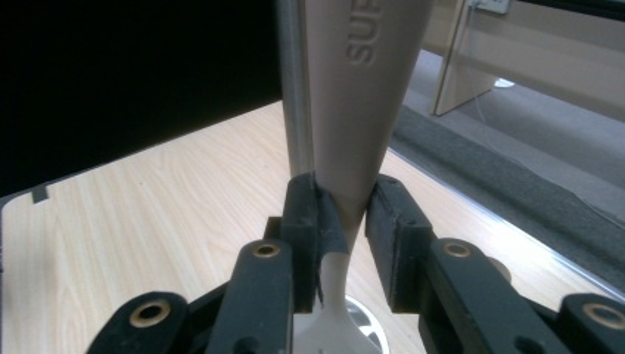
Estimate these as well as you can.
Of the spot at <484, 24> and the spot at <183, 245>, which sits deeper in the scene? spot at <484, 24>
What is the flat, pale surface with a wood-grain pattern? A tabletop
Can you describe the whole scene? A black gripper holds a pale utensil with raised letters on its handle above a light wood-grain table. A round, shiny object is partly hidden behind the utensil's lower end. There is a dark area at the upper left, and grey flooring and pale panels are visible at the right.
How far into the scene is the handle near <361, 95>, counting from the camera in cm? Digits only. 7.2
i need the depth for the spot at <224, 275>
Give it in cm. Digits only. 41.7
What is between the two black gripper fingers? A pale utensil with raised lettering
